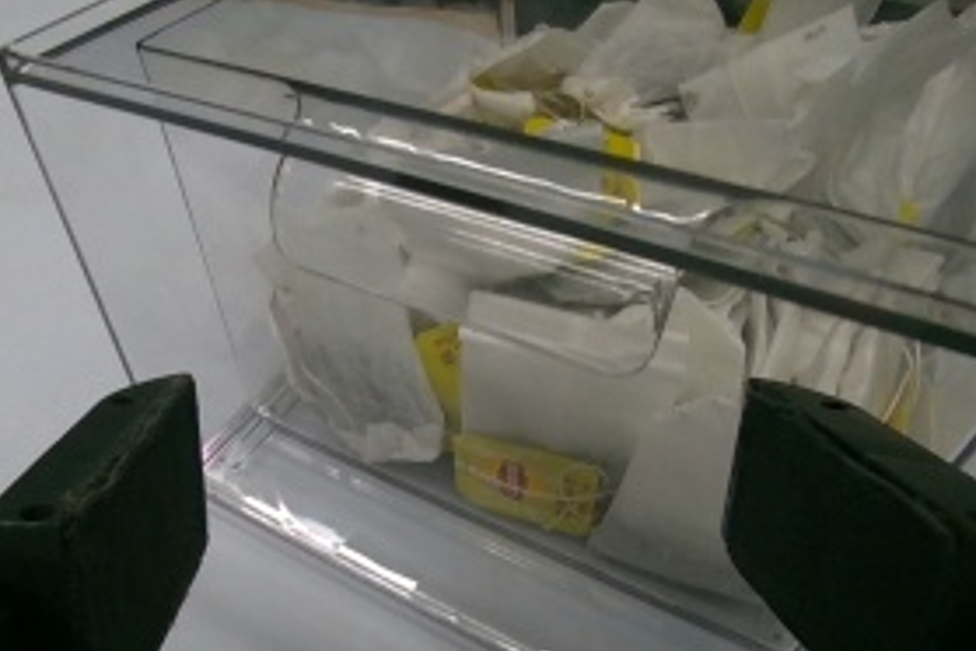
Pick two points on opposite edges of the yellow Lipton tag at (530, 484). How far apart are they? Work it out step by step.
Real span ≈ 3.1 cm
Edges: (455, 461), (595, 505)
Span in the image = √((595 − 455)² + (505 − 461)²) = 147 px
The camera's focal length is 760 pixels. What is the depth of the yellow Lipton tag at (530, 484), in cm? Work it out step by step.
Depth = focal length × real span / span in the image = 760 × 3.1 / 147 = 16.0 cm
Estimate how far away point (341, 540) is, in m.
0.185
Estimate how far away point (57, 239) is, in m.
0.280
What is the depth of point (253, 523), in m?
0.190
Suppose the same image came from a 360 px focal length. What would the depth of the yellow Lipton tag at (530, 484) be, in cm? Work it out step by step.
Depth = focal length × real span / span in the image = 360 × 3.1 / 147 = 7.6 cm
